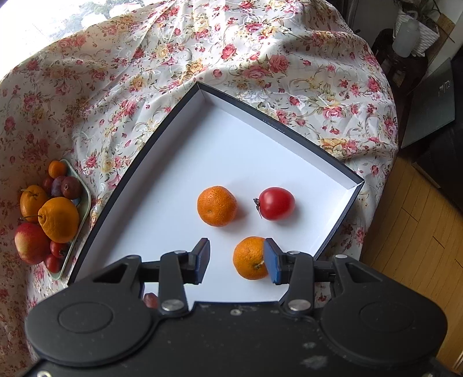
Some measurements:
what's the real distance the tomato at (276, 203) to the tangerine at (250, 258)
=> 2.3 inches
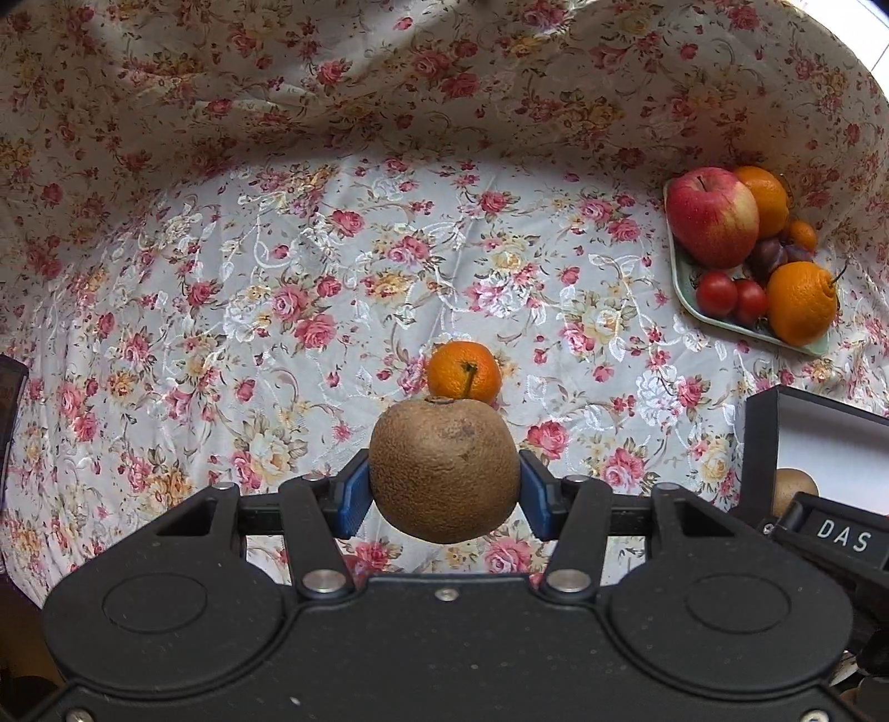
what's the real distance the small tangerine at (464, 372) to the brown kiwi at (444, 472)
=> 4.5 inches
